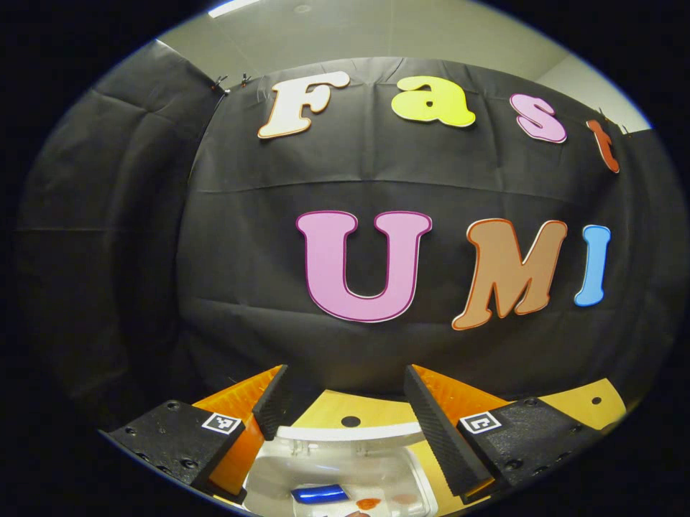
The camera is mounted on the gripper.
is pixel (x=198, y=114) behind pixel (x=527, y=169) depth-wise
Reply YES or NO.
Answer:
YES
Depth reading at pixel (x=176, y=141), in cm?
Answer:
46.2 cm
Estimate the camera's range to pixel (x=271, y=111). I need it in cm.
Answer:
54.8 cm
how far between pixel (x=271, y=111) and pixel (x=236, y=270)
I need it in cm.
Answer:
57.0 cm
Order pixel (x=236, y=270) and pixel (x=345, y=166) by distance to the camera: which is closest?
Answer:
pixel (x=345, y=166)
camera to pixel (x=251, y=173) distance pls
I need it in cm.
Answer:
57.0 cm
